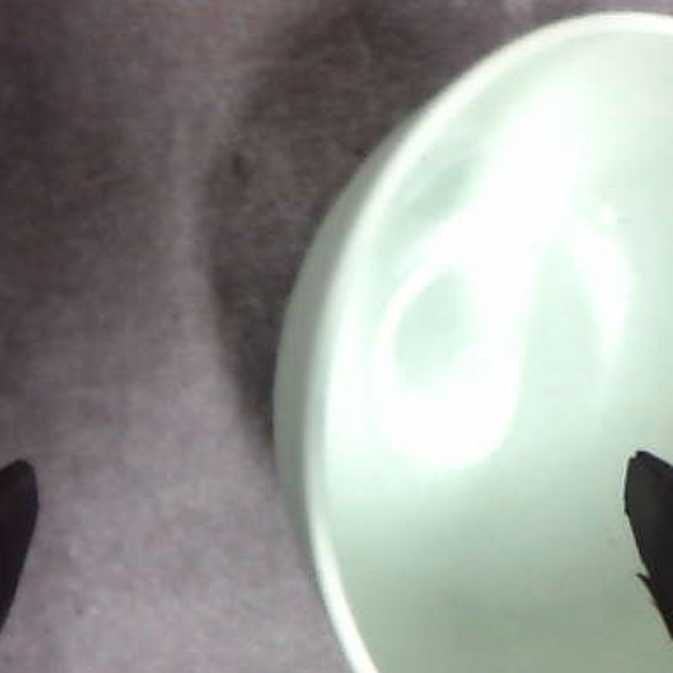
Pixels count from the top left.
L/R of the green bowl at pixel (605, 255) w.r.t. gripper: right
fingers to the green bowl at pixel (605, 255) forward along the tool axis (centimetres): 8.0
